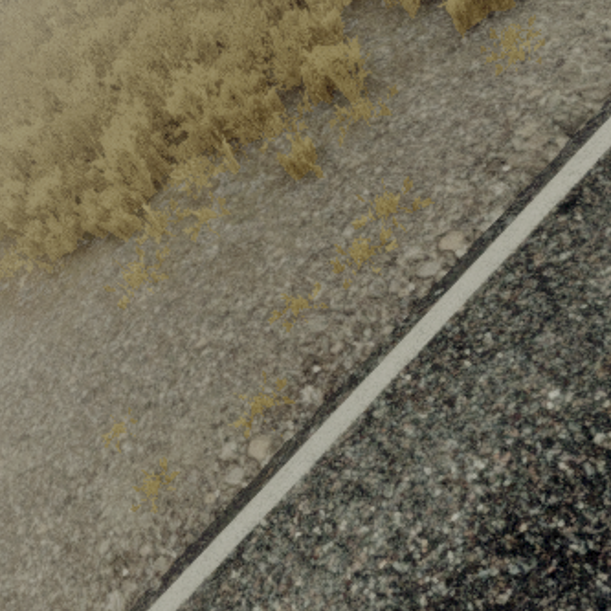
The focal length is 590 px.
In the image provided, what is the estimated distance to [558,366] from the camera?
3326mm

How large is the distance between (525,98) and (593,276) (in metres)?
1.92

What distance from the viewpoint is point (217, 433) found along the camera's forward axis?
4.23 metres

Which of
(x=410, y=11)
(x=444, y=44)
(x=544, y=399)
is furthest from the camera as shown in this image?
(x=410, y=11)

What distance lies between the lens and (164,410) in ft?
15.0

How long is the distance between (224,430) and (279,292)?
1226 mm

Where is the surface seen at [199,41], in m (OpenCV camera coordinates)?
(-1.33, -3.11, 7.71)

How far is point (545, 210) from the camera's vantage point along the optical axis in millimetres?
4044

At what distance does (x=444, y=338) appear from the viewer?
148 inches

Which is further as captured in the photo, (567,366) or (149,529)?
(149,529)

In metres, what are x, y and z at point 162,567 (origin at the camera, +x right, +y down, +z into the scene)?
(-0.98, 1.79, 3.69)

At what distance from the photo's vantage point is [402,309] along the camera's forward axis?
4177 mm

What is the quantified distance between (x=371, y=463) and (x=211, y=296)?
2305 mm

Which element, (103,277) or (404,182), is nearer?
(404,182)

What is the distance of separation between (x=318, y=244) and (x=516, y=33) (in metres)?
2.29

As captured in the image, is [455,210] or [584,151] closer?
[584,151]

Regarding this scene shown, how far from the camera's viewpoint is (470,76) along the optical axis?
5.35 meters

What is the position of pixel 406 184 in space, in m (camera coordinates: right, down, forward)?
(0.75, -0.88, 4.84)

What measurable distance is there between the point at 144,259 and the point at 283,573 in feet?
11.8

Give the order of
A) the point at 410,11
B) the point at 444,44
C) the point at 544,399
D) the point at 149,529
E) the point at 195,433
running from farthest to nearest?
the point at 410,11, the point at 444,44, the point at 195,433, the point at 149,529, the point at 544,399

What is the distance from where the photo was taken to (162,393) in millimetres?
4684

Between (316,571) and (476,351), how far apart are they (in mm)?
1605

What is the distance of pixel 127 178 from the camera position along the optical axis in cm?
662
